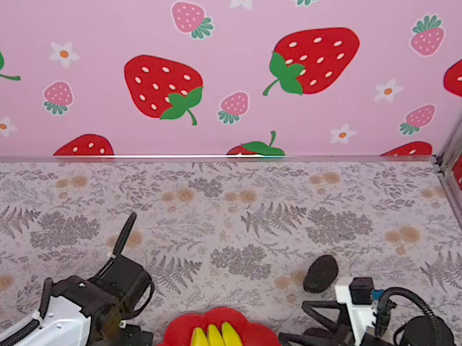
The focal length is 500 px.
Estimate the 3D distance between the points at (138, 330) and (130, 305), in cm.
9.1
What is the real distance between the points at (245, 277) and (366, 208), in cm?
35.3
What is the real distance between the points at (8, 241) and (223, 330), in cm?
51.6
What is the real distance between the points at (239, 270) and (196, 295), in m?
0.110
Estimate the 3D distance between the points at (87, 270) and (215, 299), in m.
0.275
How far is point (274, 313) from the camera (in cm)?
97.8
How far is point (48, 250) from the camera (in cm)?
107.2
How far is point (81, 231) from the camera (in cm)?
110.5
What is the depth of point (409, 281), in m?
1.023
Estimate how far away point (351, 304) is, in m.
0.689
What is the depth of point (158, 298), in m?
0.999
